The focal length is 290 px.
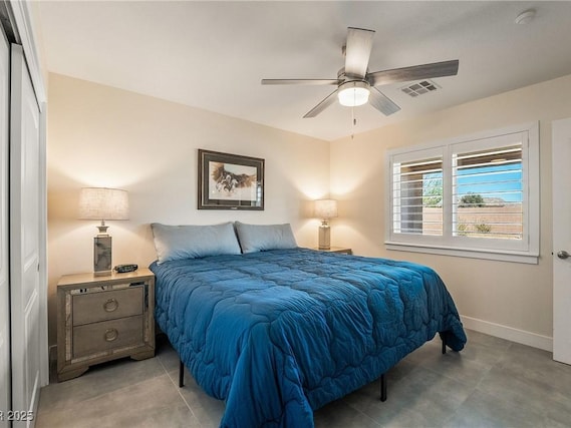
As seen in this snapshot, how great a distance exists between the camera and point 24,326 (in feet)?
4.60

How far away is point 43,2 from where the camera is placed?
1801 millimetres

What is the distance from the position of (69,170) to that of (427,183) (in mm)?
3735

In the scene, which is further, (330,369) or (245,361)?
(330,369)

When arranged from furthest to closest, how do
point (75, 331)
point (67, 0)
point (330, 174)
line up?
point (330, 174), point (75, 331), point (67, 0)

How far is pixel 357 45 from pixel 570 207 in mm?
2295

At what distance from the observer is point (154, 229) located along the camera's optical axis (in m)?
2.95

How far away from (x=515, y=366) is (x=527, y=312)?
2.23 feet

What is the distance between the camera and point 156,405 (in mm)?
1874

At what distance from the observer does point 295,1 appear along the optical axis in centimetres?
170

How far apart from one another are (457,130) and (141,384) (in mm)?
3809

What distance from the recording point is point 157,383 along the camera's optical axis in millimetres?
2130

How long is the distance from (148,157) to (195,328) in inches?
81.5

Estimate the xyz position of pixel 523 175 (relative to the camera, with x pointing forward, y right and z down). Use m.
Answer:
(2.69, 2.30, -0.37)

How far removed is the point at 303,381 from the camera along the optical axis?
53.7 inches

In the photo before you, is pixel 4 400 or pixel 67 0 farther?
pixel 67 0

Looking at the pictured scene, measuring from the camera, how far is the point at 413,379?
6.89ft

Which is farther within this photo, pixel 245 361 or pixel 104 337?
pixel 104 337

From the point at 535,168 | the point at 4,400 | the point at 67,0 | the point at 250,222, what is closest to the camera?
the point at 4,400

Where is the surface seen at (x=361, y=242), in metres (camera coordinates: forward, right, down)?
(4.18, 1.12, 0.41)

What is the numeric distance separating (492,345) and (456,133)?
2.21 meters

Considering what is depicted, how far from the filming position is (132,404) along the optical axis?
6.21 feet

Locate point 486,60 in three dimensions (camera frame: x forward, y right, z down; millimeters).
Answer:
(2242, 1610, -1230)
